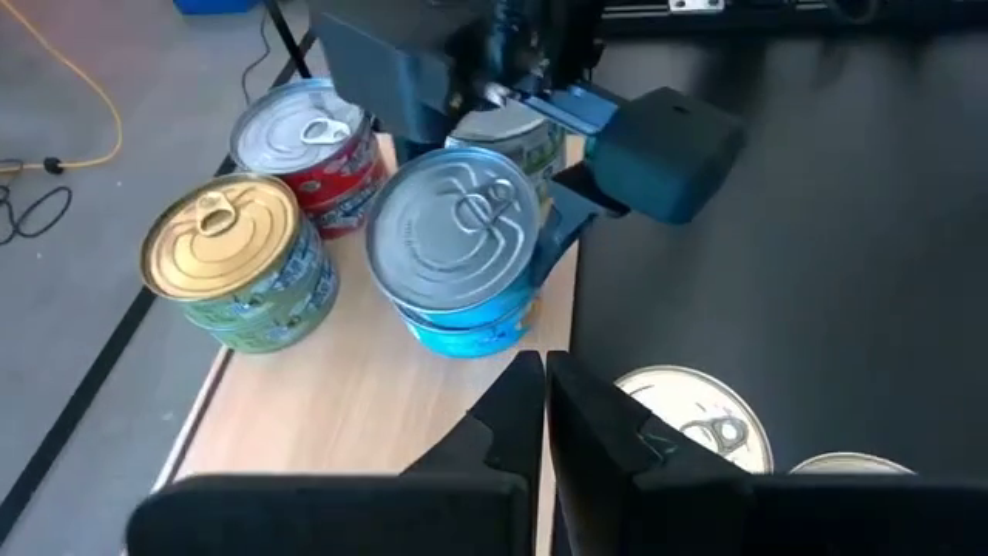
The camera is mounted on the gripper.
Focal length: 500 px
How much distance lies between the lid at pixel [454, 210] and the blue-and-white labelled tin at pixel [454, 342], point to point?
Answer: Best guess: 6.7 cm.
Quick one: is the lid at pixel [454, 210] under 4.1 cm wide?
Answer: No.
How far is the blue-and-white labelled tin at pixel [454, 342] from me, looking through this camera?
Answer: The blue-and-white labelled tin at pixel [454, 342] sits about 25.9 cm away.
